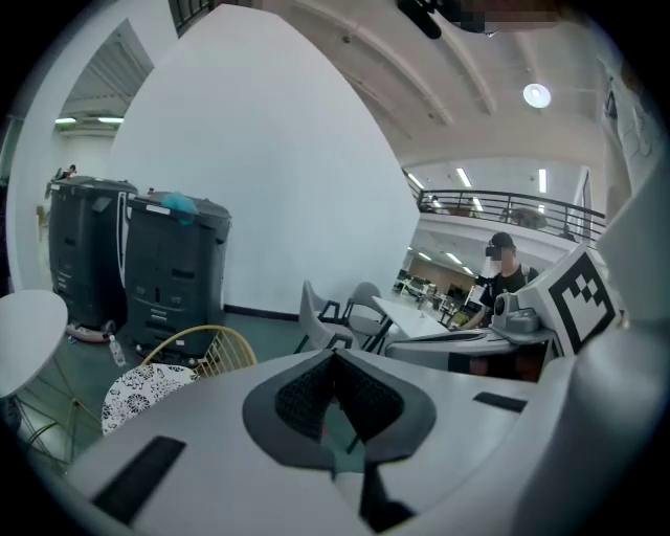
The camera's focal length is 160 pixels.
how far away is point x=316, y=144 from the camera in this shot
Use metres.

1.33 m

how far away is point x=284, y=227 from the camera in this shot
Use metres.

1.47 m

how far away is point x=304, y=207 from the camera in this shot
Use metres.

1.49 m

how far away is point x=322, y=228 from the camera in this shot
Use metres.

1.66 m

